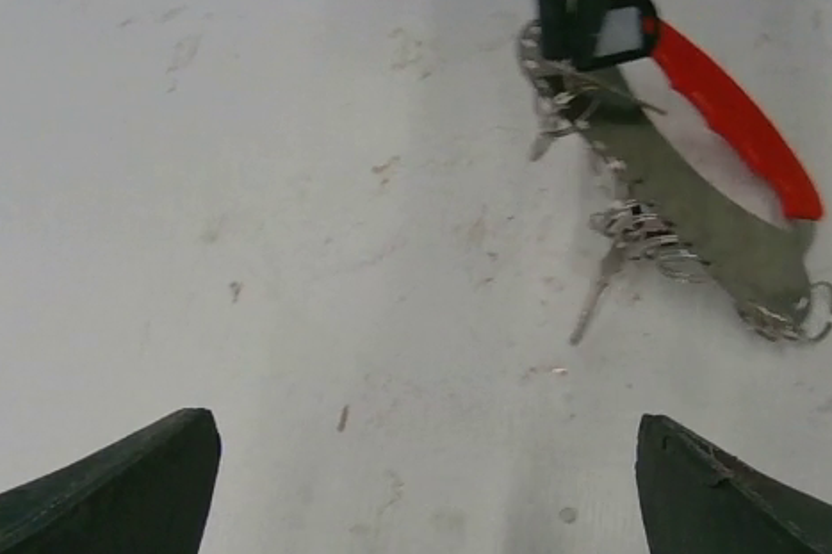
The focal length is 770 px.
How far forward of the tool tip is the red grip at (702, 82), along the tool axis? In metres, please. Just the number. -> 0.193
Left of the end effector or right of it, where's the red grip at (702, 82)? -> right
